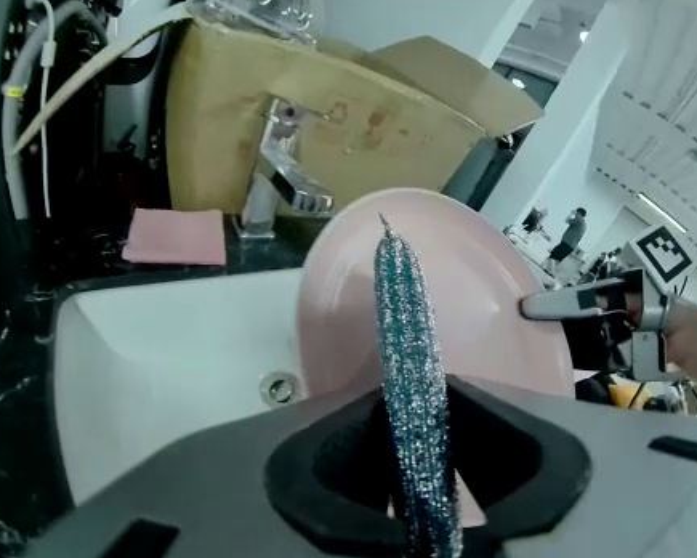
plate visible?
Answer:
yes
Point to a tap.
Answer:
column 279, row 169
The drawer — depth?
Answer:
no drawer in this image
